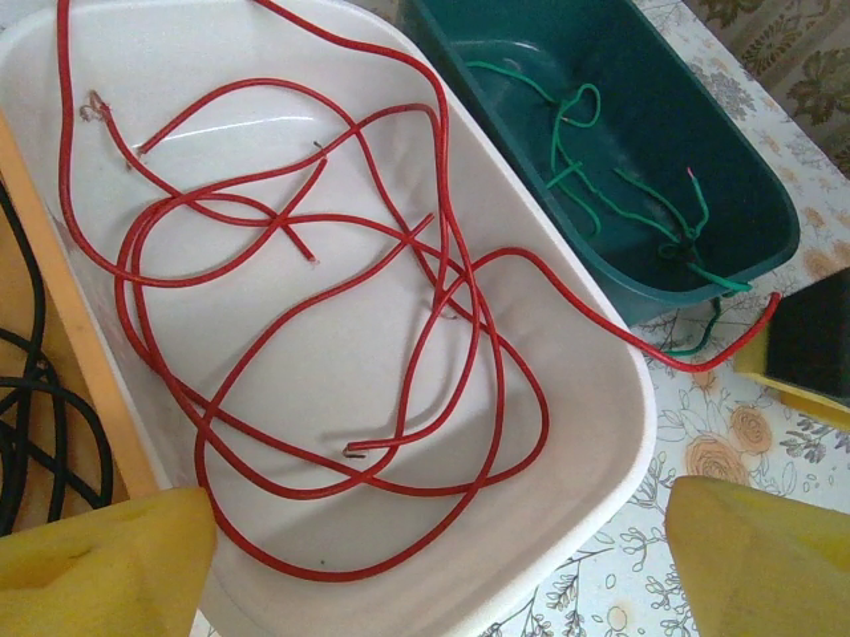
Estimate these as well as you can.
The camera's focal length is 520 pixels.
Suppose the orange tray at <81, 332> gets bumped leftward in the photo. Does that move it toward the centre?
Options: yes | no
no

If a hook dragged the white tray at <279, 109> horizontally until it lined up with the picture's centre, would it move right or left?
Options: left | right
right

